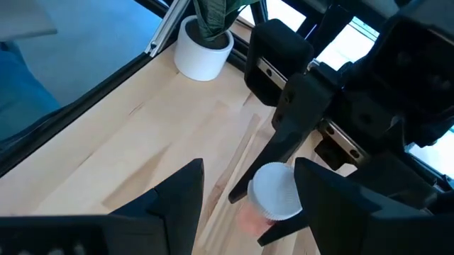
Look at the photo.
> If the true camera distance of the white cap located at <273, 197> were mistakenly recorded as the distance of the potted plant, would the recorded value for the potted plant be too low or too high?
too low
> Would an on-camera flash light the potted plant more strongly than the white cap located at <273, 197>?
no
